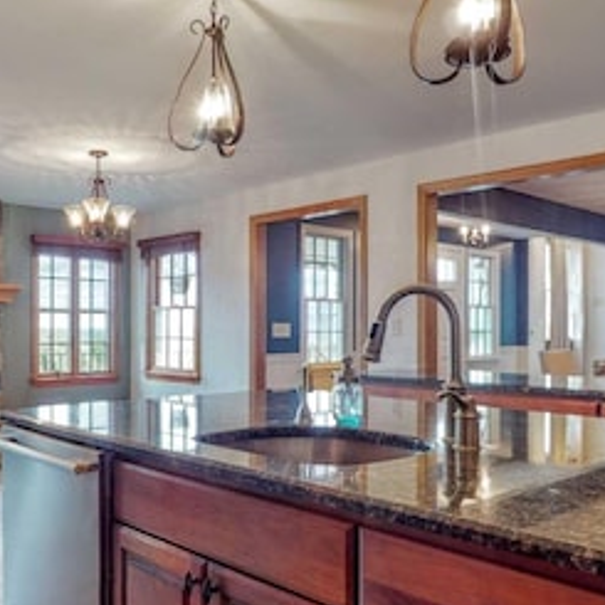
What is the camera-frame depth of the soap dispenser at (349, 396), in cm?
207.6
